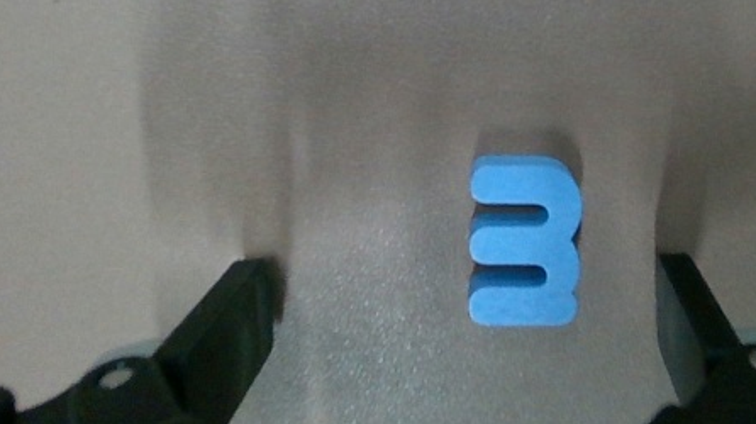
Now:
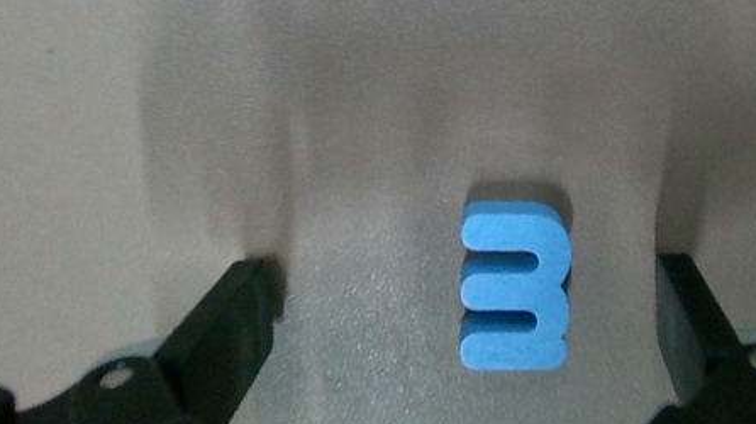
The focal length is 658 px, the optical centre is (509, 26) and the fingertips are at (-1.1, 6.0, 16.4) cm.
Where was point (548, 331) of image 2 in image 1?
[558, 286]
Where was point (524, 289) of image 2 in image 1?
[534, 243]
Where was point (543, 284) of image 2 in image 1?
[553, 237]
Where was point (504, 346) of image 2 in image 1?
[513, 301]
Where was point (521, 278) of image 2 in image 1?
[531, 232]
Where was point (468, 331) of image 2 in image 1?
[477, 286]
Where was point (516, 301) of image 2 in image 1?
[525, 255]
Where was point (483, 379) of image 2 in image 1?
[492, 336]
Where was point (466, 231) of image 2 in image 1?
[476, 184]
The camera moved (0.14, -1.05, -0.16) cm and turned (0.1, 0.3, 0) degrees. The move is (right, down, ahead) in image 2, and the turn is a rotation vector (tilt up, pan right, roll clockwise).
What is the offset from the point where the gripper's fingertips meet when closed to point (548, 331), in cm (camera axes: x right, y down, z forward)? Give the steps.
In image 1: (558, 286)
Lens distortion: small
Without the rotation = (558, 286) rotated by (-0.1, -0.3, 0) degrees = (555, 287)
Parallax in y = 287 - 331 = -44 px
Pixels from centre = 287 - 26 = 261 px
Depth = (focal length * move down - pixels from centre * move ahead) / parallax = (658 * (-1.05) - 261 * (-0.16)) / (-44) = (-690.9 - (-41.76)) / (-44) = -649.14 / (-44) = 14.8 cm
Right of the camera = (x - centre x) * depth / focal length = (548 - 509) * 14.8 / 658 = 0.9 cm
Down from the camera = (y - centre y) * depth / focal length = (331 - 26) * 14.8 / 658 = 6.9 cm
Offset = (right, down, depth) - fingertips = (0.9, 6.9, 14.8) - (-1.1, 6.0, 16.4) = (2.0, 0.9, -1.6) cm
Is that point where the fingertips would close? yes
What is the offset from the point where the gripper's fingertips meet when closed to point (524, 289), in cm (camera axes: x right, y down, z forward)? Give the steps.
In image 1: (534, 243)
Lens distortion: small
Without the rotation = (534, 243) rotated by (-0.1, -0.3, 0) degrees = (531, 244)
Parallax in y = 244 - 289 = -45 px
Pixels from centre = 244 - 26 = 218 px
Depth = (focal length * move down - pixels from centre * move ahead) / parallax = (658 * (-1.05) - 218 * (-0.16)) / (-45) = (-690.9 - (-34.88)) / (-45) = -656.02 / (-45) = 14.6 cm
Right of the camera = (x - centre x) * depth / focal length = (524 - 509) * 14.6 / 658 = 0.3 cm
Down from the camera = (y - centre y) * depth / focal length = (289 - 26) * 14.6 / 658 = 5.8 cm
Offset = (right, down, depth) - fingertips = (0.3, 5.8, 14.6) - (-1.1, 6.0, 16.4) = (1.4, -0.2, -1.8) cm
Is that point where the fingertips would close? yes
